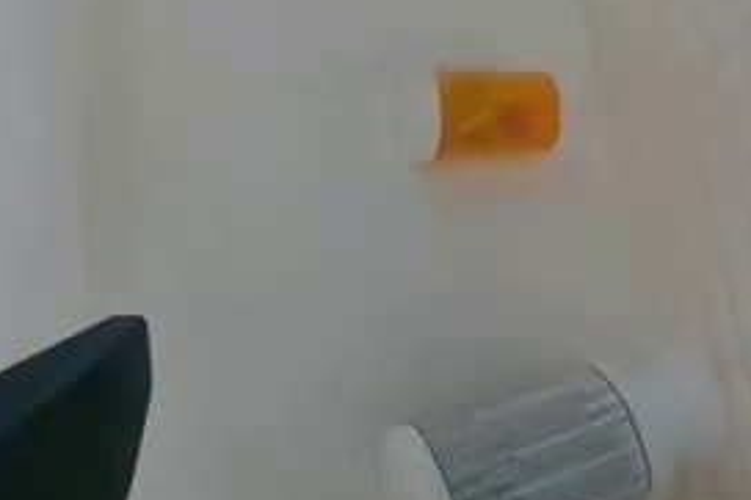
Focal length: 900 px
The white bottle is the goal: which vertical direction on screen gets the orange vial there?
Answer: Down.
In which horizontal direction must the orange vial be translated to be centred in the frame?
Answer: Left.
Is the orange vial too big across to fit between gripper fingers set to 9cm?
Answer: Nope.
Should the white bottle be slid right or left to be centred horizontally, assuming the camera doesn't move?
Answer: Left.
